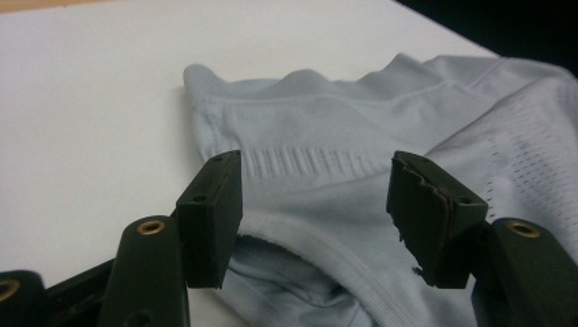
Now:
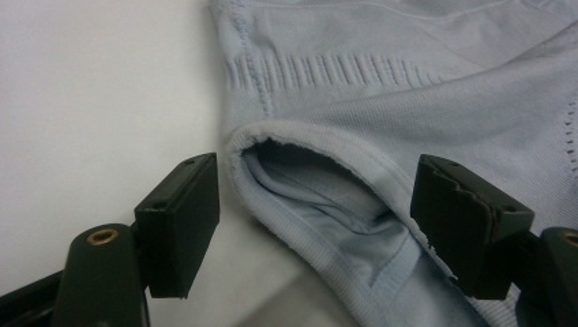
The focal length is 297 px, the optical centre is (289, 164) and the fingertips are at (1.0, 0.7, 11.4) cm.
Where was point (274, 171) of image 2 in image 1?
[239, 251]
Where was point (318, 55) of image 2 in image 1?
[276, 147]
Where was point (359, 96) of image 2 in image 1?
[309, 186]
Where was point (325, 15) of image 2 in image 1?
[283, 110]
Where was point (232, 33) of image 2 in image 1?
[204, 126]
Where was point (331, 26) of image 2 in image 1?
[288, 120]
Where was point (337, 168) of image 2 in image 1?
[289, 253]
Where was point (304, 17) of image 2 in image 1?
[266, 111]
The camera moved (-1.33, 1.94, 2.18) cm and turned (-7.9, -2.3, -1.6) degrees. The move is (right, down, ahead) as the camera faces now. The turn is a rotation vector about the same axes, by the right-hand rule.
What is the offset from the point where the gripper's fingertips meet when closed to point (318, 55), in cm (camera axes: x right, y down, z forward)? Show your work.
Same point in image 1: (276, 147)
Lens distortion: small
Without the rotation = (276, 147) rotated by (7.9, 2.3, 1.6) degrees = (289, 105)
Shift in y = 105 - 55 = 50 px
Pixels from centre = 105 - 164 = -59 px
Depth = (focal length * move down - pixels from centre * move ahead) / shift = (297 * 1.94 - (-59) * 2.18) / 50 = (576.18 - (-128.62)) / 50 = 704.8 / 50 = 14.1 cm
Right of the camera = (x - centre x) * depth / focal length = (318 - 289) * 14.1 / 297 = 1.4 cm
Down from the camera = (y - centre y) * depth / focal length = (55 - 164) * 14.1 / 297 = -5.2 cm
Offset = (right, down, depth) - fingertips = (1.4, -5.2, 14.1) - (1.0, 0.7, 11.4) = (0.4, -5.9, 2.7) cm
Between the fingers? no
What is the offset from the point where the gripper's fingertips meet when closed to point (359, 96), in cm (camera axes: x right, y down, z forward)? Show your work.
Same point in image 1: (309, 186)
Lens distortion: small
Without the rotation = (309, 186) rotated by (7.9, 2.3, 1.6) degrees = (321, 146)
Shift in y = 146 - 96 = 50 px
Pixels from centre = 146 - 164 = -18 px
Depth = (focal length * move down - pixels from centre * move ahead) / shift = (297 * 1.94 - (-18) * 2.18) / 50 = (576.18 - (-39.24)) / 50 = 615.42 / 50 = 12.3 cm
Right of the camera = (x - centre x) * depth / focal length = (359 - 289) * 12.3 / 297 = 2.9 cm
Down from the camera = (y - centre y) * depth / focal length = (96 - 164) * 12.3 / 297 = -2.8 cm
Offset = (right, down, depth) - fingertips = (2.9, -2.8, 12.3) - (1.0, 0.7, 11.4) = (1.9, -3.5, 0.9) cm
Between the fingers? no
